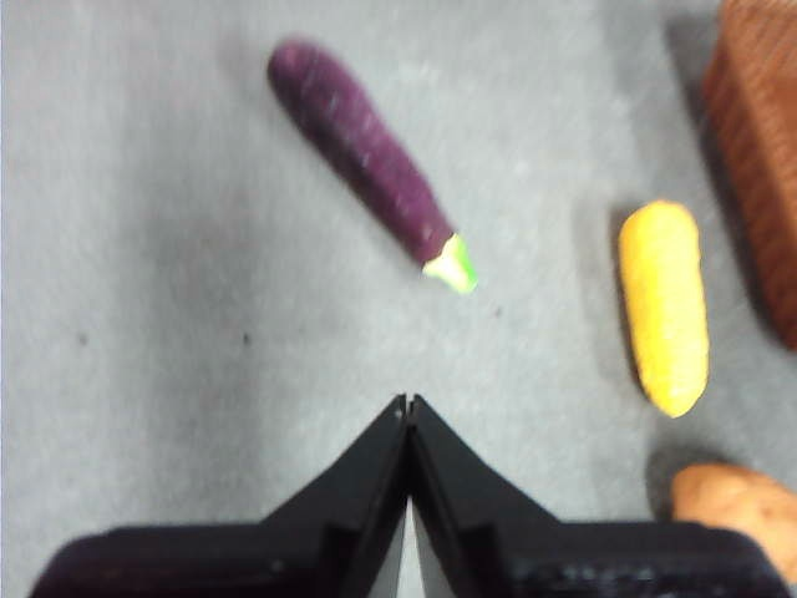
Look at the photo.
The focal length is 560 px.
Bucketing x into two bins where bin 0 is the left half, which does the brown potato fall in, column 1 or column 0?
Column 1.
Which of the green cap @ (x=452, y=267) or the eggplant sits with a smaller gap to the image's upper border?
The eggplant.
If we want the eggplant and the brown potato less likely to touch, which way should the eggplant be nudged sideways in the picture, left or right?
Left.
To push the green cap @ (x=452, y=267) toward the eggplant, which side of the green cap @ (x=452, y=267) does my hand go on, right or left, from the camera's view?
Right.
